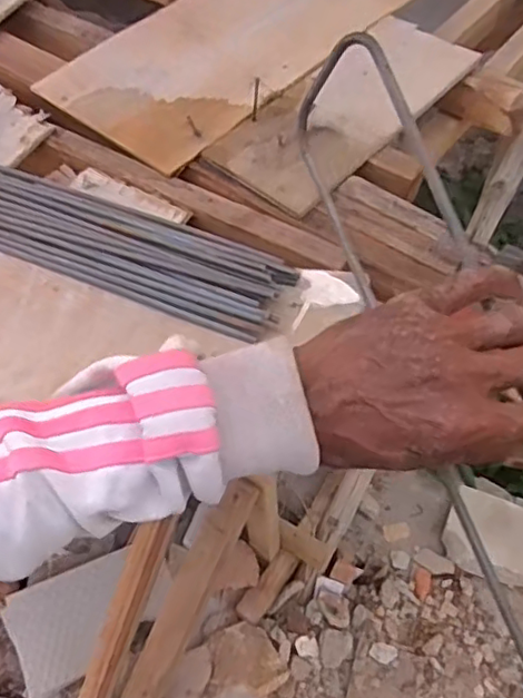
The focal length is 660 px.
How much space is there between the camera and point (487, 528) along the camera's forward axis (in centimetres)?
148.1

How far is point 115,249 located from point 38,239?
84 mm

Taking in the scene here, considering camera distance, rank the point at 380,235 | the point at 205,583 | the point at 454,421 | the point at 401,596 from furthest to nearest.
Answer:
1. the point at 401,596
2. the point at 205,583
3. the point at 380,235
4. the point at 454,421

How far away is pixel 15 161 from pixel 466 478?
128.7cm

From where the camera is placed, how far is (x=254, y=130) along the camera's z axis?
2.566 feet

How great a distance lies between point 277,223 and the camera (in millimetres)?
710

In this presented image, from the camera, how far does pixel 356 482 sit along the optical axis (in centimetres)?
150.1

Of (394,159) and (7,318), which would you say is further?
(394,159)

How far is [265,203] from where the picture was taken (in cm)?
73.2

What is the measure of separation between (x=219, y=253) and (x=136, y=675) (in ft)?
2.983

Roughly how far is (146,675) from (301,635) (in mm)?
351

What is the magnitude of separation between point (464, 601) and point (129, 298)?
45.56 inches

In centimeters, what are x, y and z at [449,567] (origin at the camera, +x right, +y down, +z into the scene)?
(41.4, 48.3, 147.8)

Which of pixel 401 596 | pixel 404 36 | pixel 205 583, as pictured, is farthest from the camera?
pixel 401 596

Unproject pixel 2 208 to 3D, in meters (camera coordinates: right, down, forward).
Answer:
(-0.286, -0.155, 0.718)

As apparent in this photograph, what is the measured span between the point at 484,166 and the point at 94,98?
1.354 m

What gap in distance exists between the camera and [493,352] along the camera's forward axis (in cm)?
32.2

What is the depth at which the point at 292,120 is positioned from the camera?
0.788 metres

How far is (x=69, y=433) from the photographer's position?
31.6 cm

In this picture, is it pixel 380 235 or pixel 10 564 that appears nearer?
pixel 10 564

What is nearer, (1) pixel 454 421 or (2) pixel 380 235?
(1) pixel 454 421

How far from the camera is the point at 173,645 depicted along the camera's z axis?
119.0 centimetres

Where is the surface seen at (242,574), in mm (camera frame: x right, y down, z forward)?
(-42, 478, 1388)
